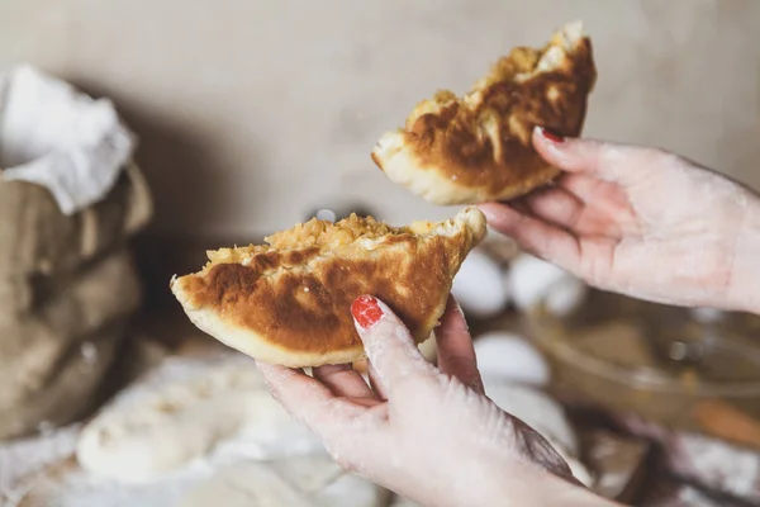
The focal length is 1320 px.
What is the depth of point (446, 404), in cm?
53.2
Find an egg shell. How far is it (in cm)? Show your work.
Pixel: (511, 359)
Opposite edges: (474, 342), (550, 375)
Apparent size = sqrt((550 - 474)**2 + (375 - 342)**2) = 83 px
Actual size ~ 5.2 cm
Distance = focal length * actual size / apparent size = 1320 * 5.2 / 83 = 82.7 cm
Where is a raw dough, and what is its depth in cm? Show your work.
Pixel: (190, 421)
Opposite edges: (79, 441), (281, 408)
Apparent size = sqrt((281 - 79)**2 + (441 - 408)**2) = 205 px
Actual size ~ 11.8 cm
Distance = focal length * actual size / apparent size = 1320 * 11.8 / 205 = 76.0 cm
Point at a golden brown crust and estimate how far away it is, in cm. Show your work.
Pixel: (326, 285)
Opposite edges: (189, 313), (483, 235)
Apparent size = sqrt((483 - 189)**2 + (313 - 235)**2) = 304 px
Actual size ~ 13.2 cm
Distance = focal length * actual size / apparent size = 1320 * 13.2 / 304 = 57.3 cm
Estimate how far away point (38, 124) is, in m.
0.815
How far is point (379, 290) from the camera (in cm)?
57.4
